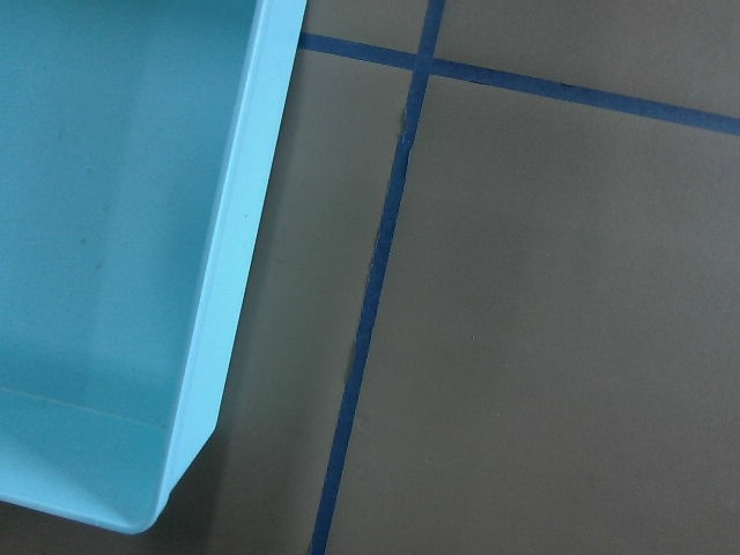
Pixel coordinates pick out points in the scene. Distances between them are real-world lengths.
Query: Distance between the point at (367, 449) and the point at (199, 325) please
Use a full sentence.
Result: The distance of the point at (367, 449) from the point at (199, 325) is about 15.4 centimeters.
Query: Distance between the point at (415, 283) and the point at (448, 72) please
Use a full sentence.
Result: The distance of the point at (415, 283) from the point at (448, 72) is about 13.4 centimeters.
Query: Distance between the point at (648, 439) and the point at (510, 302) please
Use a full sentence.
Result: The distance of the point at (648, 439) from the point at (510, 302) is about 12.2 centimeters.
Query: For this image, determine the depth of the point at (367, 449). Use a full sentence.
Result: The point at (367, 449) has a depth from the camera of 34.4 centimeters.
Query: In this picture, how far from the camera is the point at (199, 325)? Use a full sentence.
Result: Judging by eye, the point at (199, 325) is 24.4 centimeters from the camera.
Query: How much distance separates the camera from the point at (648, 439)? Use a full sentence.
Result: Measured from the camera, the point at (648, 439) is 33.6 centimeters away.
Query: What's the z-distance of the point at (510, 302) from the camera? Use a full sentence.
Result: The distance between the lens and the point at (510, 302) is 33.7 centimeters.
